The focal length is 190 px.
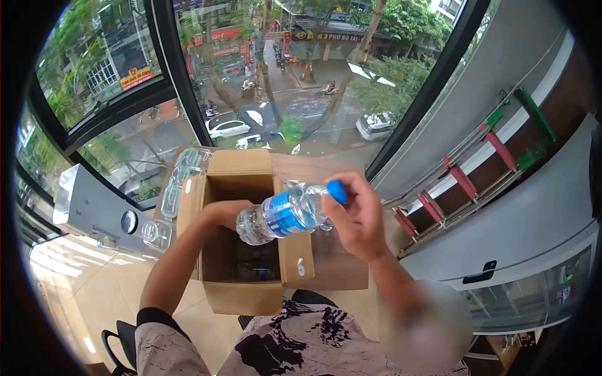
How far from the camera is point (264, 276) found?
0.586 meters

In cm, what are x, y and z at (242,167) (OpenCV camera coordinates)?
(-16.1, -1.7, 43.6)

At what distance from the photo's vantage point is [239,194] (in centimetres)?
49.5

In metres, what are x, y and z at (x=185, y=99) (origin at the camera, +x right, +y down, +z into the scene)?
(-0.563, -0.335, 0.685)

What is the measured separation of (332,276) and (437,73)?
968 mm

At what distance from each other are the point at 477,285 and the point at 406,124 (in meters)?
0.886

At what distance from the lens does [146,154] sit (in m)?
6.073

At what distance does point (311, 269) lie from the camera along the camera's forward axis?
370 mm

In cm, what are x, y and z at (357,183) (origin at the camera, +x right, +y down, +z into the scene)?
(5.8, 1.1, 23.4)

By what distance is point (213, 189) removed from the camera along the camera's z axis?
17.06 inches

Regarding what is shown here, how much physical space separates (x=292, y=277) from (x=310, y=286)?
0.935ft

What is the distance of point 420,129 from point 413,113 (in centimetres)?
9.7

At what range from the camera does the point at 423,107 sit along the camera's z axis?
0.810m

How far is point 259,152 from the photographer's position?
45.8cm

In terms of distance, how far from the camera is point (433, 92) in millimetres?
711

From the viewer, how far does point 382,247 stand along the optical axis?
235 millimetres
